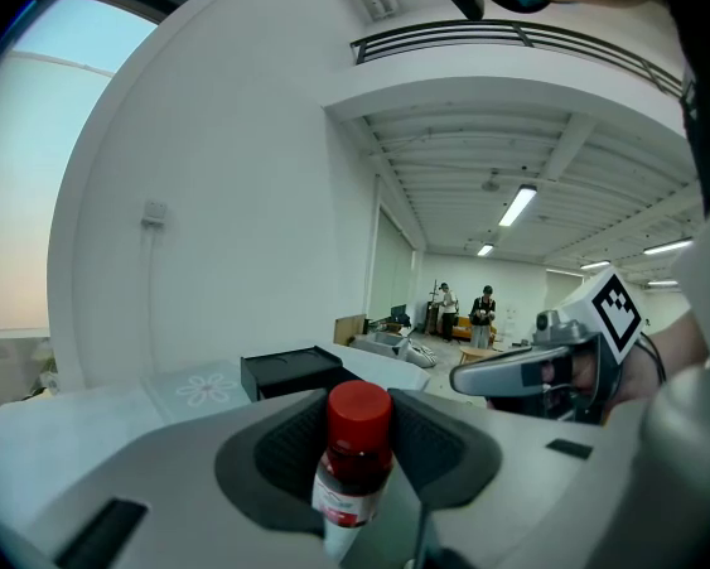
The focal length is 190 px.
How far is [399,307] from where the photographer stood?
4153 millimetres

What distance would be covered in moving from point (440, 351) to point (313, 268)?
3.634 m

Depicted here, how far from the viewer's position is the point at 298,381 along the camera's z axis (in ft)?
1.291

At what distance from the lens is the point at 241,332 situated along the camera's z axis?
823 millimetres

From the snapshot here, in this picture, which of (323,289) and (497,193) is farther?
(497,193)

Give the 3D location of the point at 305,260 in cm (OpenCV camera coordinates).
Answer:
(-31.9, -15.8, 121.6)

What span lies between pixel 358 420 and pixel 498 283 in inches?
230.18

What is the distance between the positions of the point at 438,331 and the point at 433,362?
2082 millimetres

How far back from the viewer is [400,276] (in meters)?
3.994

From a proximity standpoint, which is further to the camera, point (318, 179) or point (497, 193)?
point (497, 193)

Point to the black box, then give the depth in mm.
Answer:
(293,371), 421 mm

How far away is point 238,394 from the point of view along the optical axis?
1.244 feet

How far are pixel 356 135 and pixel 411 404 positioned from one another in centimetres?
203.6

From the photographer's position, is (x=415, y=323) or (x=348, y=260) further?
(x=415, y=323)

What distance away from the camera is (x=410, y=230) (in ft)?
13.278

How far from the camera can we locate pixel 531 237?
10.063 feet

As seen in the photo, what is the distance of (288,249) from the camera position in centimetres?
107.1

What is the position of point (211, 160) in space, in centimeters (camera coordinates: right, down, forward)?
(-59.3, -52.3, 61.2)

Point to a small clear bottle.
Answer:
(356, 462)
